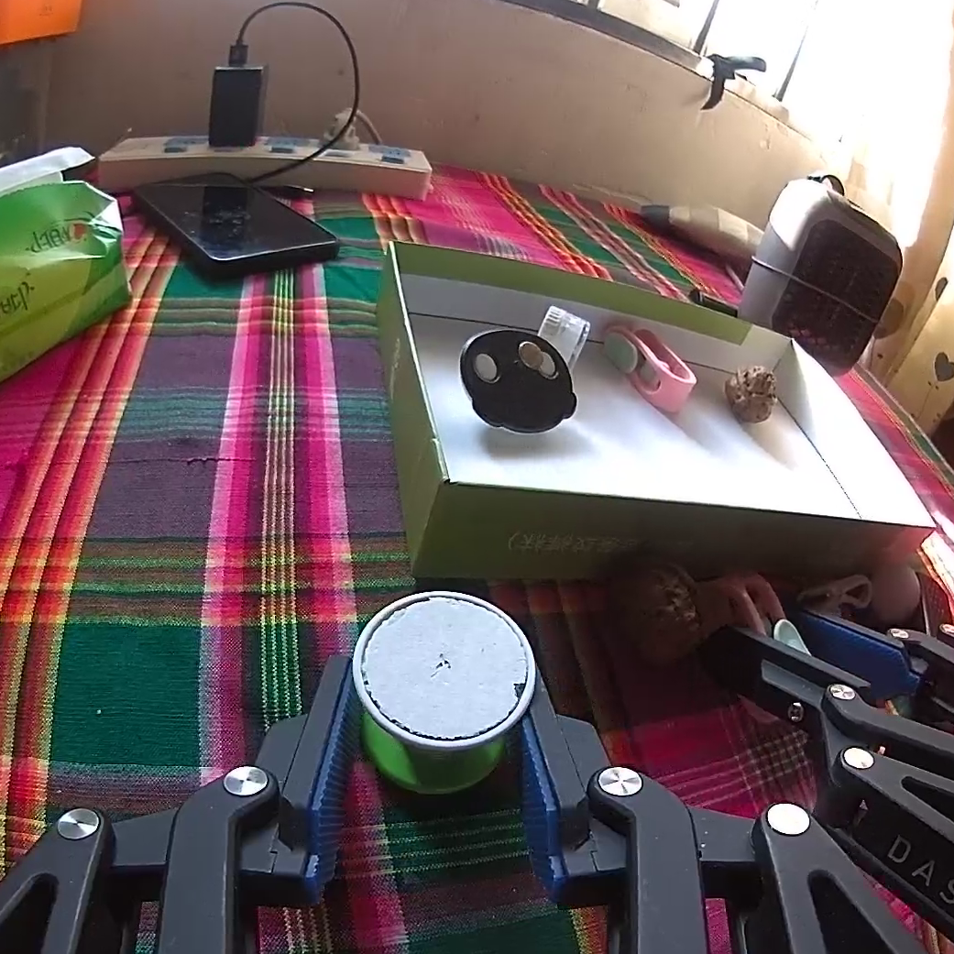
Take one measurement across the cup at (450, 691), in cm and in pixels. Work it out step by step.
Real size ≈ 3.3 cm
Edge pixels: (360, 704), (535, 679)
Apparent size = √((535 - 360)² + (704 - 679)²) = 177 px
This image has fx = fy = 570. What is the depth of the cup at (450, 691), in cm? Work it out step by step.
Depth = focal length × real size / apparent size = 570 × 3.3 / 177 = 10.6 cm
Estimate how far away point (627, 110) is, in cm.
45.8
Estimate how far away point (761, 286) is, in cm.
30.9
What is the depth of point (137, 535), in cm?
14.0
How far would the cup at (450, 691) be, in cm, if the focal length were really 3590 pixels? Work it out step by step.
Depth = focal length × real size / apparent size = 3590 × 3.3 / 177 = 66.9 cm
